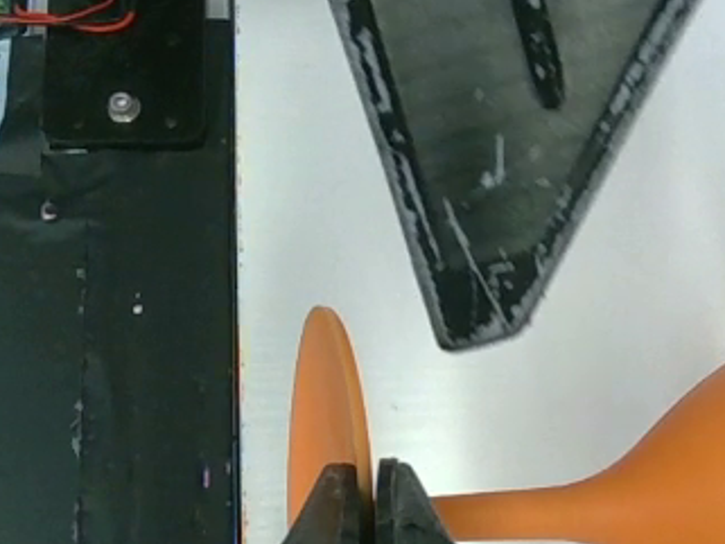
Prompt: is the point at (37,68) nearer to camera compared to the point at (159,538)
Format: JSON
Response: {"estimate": false}

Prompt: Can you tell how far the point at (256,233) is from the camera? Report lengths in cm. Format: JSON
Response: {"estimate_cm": 42.4}

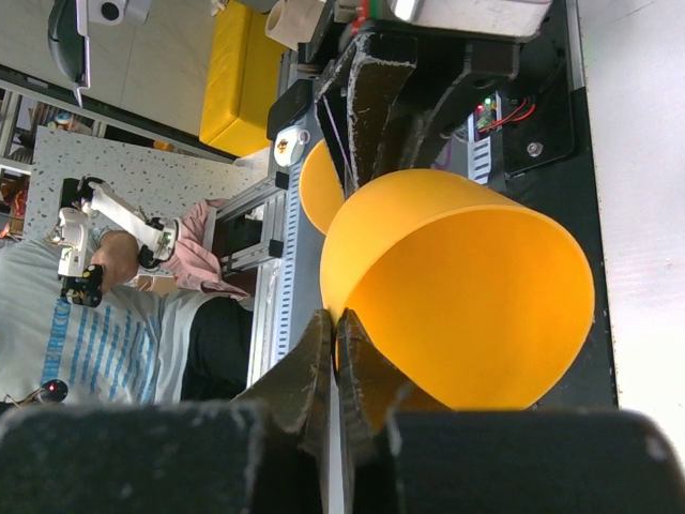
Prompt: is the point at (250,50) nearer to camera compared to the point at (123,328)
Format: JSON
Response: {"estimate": false}

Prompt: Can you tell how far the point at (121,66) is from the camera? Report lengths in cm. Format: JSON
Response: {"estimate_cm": 234.1}

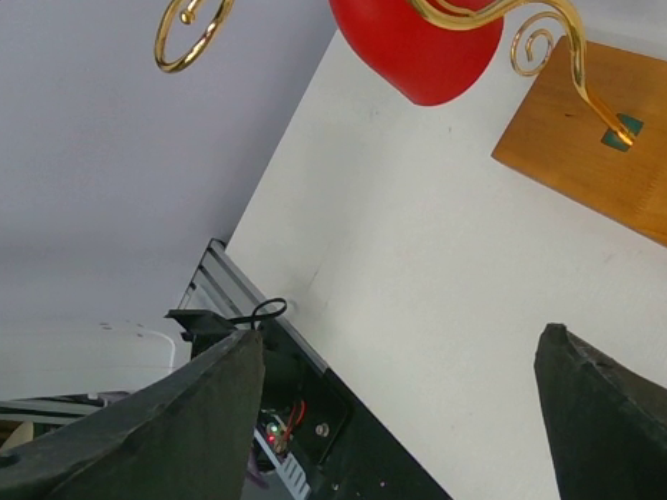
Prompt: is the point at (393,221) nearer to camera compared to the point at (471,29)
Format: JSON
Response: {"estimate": false}

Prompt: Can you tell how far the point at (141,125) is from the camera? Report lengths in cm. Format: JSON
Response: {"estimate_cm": 80.5}

